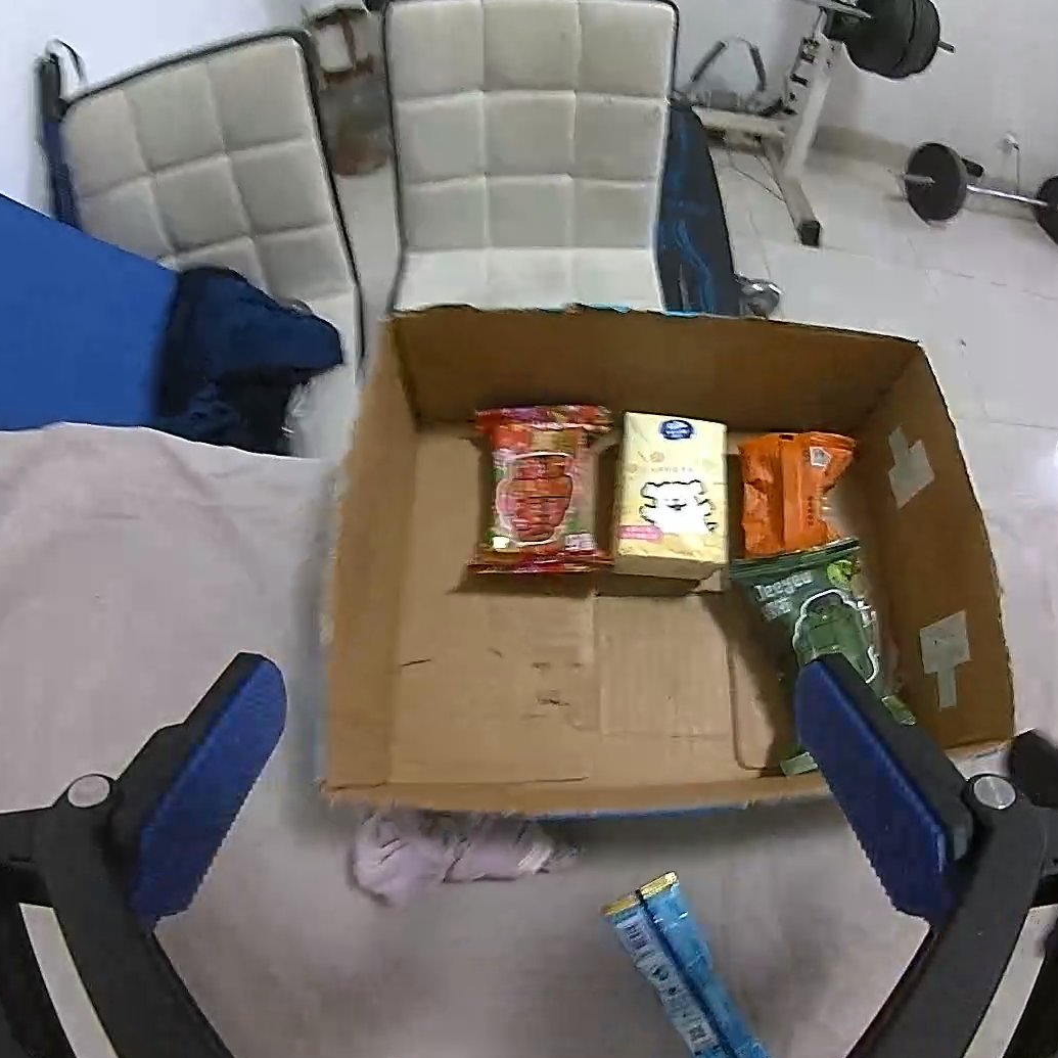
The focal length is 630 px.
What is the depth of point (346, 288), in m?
0.890
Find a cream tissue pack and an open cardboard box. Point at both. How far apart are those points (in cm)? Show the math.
Cream tissue pack: at (672, 496), depth ~ 36.0 cm
Open cardboard box: at (370, 516), depth ~ 32.0 cm
Difference in the image plane ~ 16.5 cm
Depth difference = 36.0 - 32.0 = 4.0 cm
Straight-line distance = sqrt(difference in the image plane**2 + depth difference**2) = sqrt(16.5**2 + 4.0**2) = 17.0 cm
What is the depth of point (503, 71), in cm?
70.7
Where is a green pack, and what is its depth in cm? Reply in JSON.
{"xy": [825, 629], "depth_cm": 32.6}
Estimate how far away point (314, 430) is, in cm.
79.2
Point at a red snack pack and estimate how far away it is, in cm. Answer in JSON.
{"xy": [541, 491], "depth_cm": 37.3}
